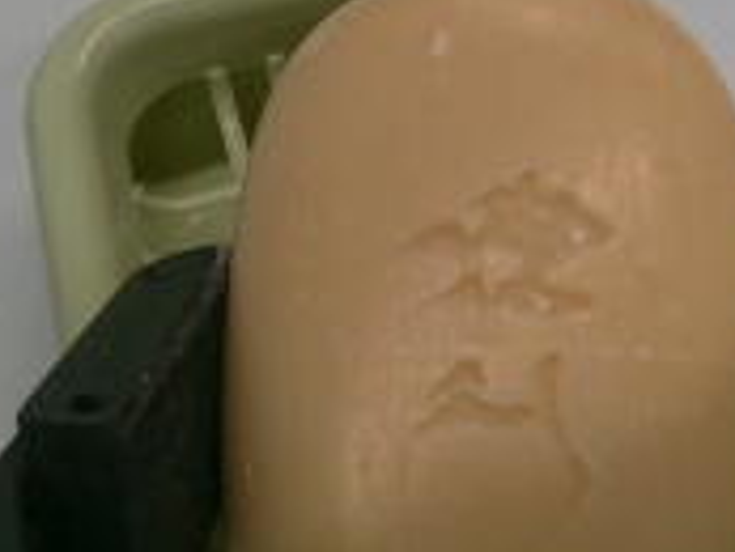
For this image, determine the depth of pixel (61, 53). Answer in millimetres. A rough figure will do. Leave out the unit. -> 124
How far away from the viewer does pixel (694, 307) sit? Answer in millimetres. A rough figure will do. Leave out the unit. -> 75
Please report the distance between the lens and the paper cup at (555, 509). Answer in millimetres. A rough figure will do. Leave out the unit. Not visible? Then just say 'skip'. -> skip
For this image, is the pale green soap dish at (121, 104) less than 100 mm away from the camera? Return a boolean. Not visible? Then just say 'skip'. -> False.
